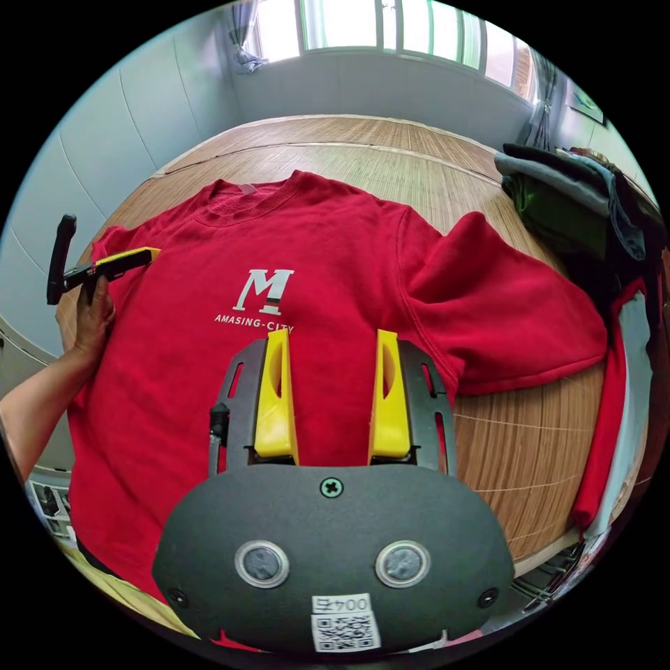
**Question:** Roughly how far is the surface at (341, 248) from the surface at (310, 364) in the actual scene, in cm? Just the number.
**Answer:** 13.3

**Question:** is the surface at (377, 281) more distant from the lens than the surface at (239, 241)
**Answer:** No.

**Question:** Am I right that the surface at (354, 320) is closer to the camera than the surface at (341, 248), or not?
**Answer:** Yes.

